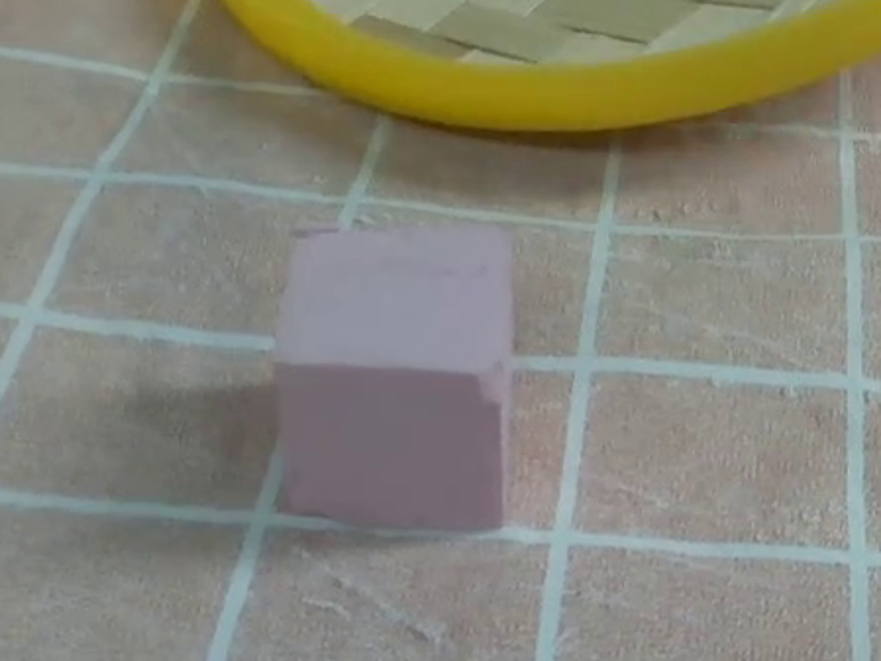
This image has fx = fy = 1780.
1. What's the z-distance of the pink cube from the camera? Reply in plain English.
Approximately 10.7 inches.
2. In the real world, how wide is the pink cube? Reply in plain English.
That'd be about 1.4 inches.
